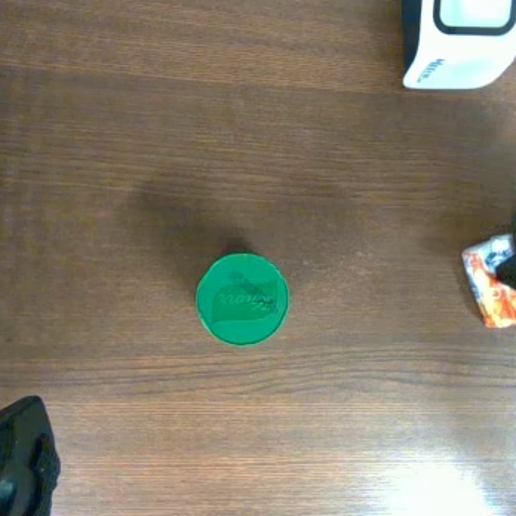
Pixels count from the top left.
Prompt: Find the depth of the green container seen at <242, 295>. Give it in millimetres. Reply in plain English.
Response: In this image, the depth of the green container seen at <242, 295> is roughly 340 millimeters.

Prompt: How broad is the green container seen at <242, 295> in millimetres? Reply in plain English.
Response: The physical width of the green container seen at <242, 295> comes out to 65 millimeters.

